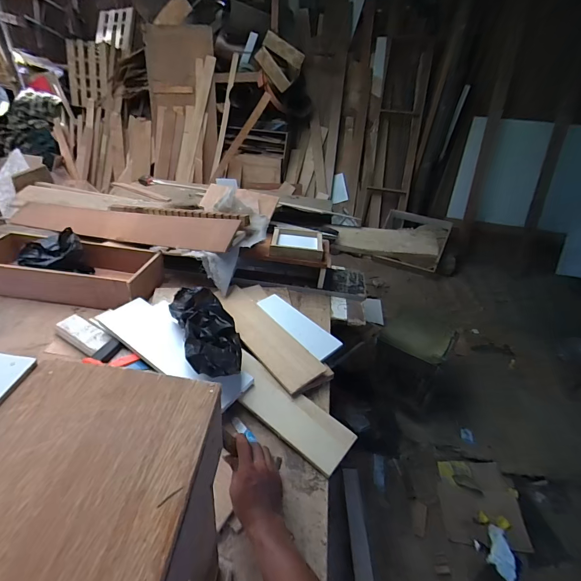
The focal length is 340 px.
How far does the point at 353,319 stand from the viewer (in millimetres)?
1174

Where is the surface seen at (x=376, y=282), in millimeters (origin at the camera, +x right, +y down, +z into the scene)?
(724, -71, 2886)

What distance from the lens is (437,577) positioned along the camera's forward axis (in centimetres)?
122.2

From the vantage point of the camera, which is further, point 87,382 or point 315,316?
point 315,316

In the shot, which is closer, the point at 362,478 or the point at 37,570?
the point at 37,570

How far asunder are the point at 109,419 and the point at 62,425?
0.115 feet

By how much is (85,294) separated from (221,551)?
81.6 centimetres

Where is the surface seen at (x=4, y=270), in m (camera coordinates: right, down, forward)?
(-0.897, -0.062, 1.073)

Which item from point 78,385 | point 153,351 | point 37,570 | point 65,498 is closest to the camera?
point 37,570

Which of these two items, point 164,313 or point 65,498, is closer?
point 65,498

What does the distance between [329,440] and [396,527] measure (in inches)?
34.69

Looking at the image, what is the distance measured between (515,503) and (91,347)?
67.58 inches

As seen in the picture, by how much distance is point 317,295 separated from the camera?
1.244 meters

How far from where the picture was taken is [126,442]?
0.888ft

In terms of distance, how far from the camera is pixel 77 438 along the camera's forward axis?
27.1 centimetres

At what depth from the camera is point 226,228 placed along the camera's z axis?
1.126 metres

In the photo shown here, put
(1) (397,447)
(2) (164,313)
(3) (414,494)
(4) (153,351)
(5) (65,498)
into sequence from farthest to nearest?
(1) (397,447)
(3) (414,494)
(2) (164,313)
(4) (153,351)
(5) (65,498)

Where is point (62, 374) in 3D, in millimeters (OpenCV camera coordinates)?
(-213, 78, 321)

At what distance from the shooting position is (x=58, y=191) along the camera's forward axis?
1677mm

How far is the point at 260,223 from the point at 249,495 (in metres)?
0.868

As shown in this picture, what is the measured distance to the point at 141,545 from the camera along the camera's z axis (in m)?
0.216

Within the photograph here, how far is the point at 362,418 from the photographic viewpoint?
169.6 centimetres

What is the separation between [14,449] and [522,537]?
1751 mm
